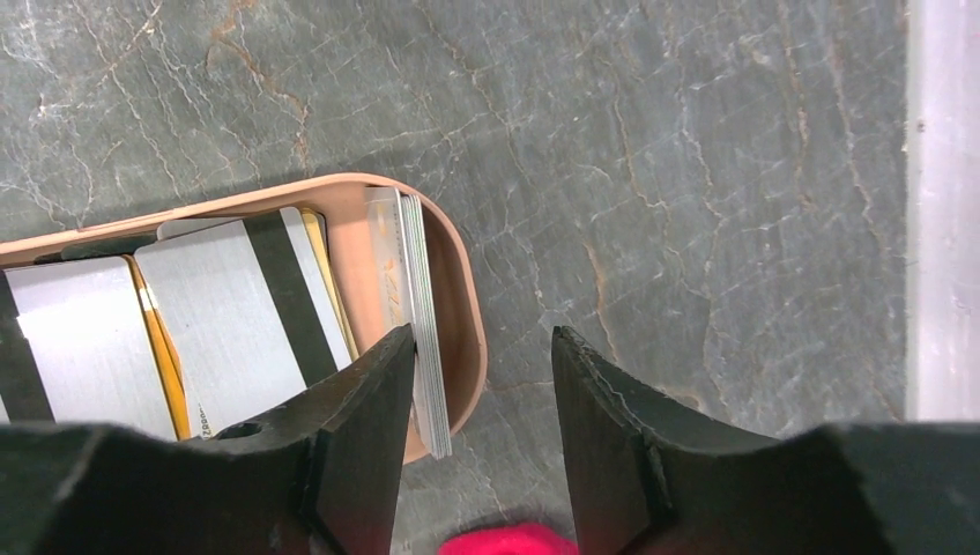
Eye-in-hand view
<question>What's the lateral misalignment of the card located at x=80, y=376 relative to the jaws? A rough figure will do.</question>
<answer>Left 0.14 m</answer>
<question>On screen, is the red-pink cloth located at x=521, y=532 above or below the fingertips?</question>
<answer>Below</answer>
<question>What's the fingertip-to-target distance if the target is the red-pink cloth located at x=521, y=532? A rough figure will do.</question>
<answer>0.13 m</answer>
